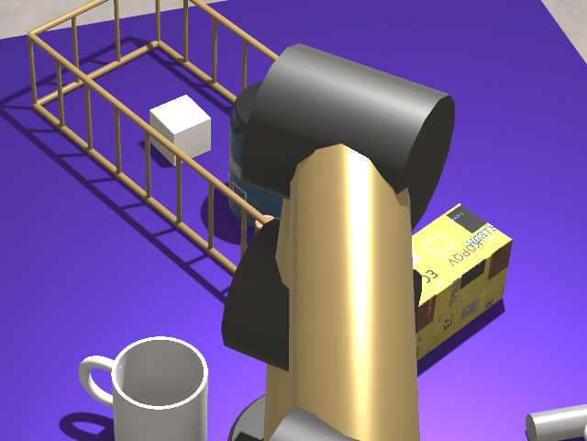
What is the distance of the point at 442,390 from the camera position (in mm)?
1541

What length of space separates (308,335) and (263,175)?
157 mm

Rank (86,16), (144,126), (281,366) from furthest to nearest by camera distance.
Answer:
(86,16) → (144,126) → (281,366)

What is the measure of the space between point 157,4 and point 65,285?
0.367m

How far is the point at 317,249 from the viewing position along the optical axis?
115.0 cm

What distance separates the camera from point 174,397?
59.63 inches

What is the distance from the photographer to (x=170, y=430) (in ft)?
4.696

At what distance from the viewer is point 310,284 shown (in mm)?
1139

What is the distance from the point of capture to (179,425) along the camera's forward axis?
4.697ft

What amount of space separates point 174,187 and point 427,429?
37.6 cm

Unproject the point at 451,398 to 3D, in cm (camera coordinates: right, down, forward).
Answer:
(13.8, 15.5, 153.5)

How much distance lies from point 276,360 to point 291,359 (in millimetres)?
181

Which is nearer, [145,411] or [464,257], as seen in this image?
[145,411]

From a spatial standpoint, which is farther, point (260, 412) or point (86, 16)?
point (86, 16)

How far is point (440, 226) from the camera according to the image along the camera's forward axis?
1581mm

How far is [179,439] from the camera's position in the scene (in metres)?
1.444

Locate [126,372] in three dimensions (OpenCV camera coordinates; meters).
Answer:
(-0.140, 0.127, 1.471)

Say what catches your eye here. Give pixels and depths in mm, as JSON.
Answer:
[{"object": "mug", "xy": [154, 384], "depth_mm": 1504}]
